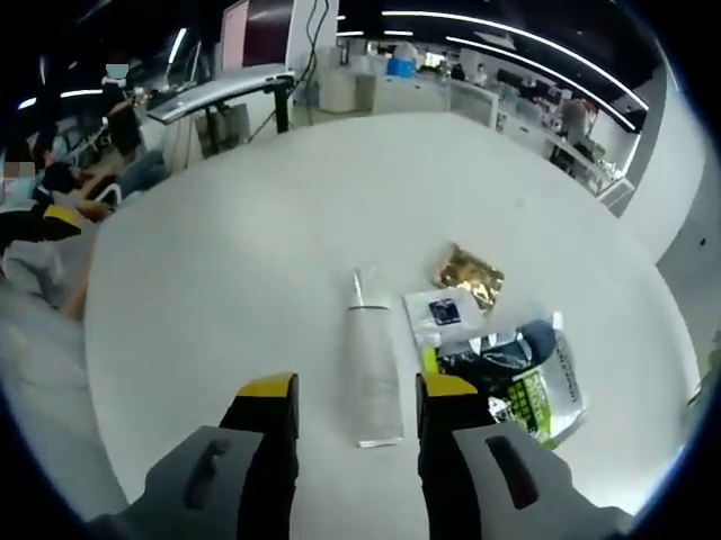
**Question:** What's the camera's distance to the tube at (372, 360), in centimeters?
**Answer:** Roughly 13.3cm.

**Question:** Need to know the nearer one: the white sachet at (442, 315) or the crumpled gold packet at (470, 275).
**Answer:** Closer: the white sachet

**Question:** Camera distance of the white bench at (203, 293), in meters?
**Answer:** I'd estimate 0.176m.

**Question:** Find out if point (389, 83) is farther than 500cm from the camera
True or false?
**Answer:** False

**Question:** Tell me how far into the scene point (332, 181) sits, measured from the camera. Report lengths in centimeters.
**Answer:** Roughly 29.8cm from the viewpoint.

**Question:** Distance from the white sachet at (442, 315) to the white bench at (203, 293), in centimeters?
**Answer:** Best guess: 20.0cm.

